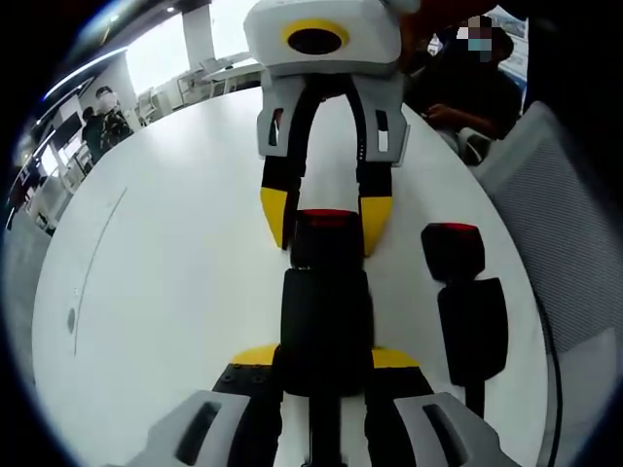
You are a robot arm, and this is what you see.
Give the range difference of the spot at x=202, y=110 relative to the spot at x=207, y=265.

Roughly 10 inches farther from the camera.

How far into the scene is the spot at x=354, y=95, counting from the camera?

I'd estimate 4 inches.

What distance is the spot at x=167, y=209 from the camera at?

8 inches or so.

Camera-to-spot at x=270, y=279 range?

Its depth is about 6 inches.

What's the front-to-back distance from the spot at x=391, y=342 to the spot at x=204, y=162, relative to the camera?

The spot at x=204, y=162 sits 5 inches further back.

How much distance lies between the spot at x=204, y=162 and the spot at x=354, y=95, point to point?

~9 inches

